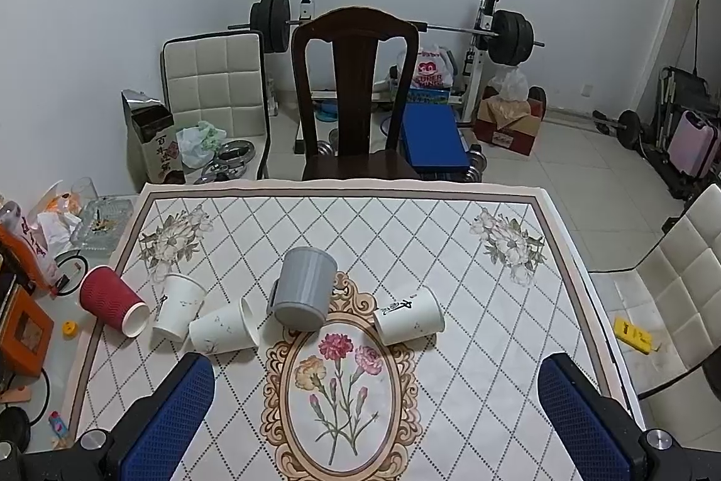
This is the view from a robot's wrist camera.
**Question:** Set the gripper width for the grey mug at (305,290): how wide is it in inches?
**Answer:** 3.2 inches

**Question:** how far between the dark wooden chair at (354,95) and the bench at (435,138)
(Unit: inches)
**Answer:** 25.6 inches

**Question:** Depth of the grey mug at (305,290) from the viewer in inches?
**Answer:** 20.2 inches

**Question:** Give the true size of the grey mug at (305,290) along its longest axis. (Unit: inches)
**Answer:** 4.8 inches

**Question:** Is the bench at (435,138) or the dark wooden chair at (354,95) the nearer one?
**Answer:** the dark wooden chair

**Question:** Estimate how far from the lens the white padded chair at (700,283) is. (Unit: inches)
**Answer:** 31.4 inches

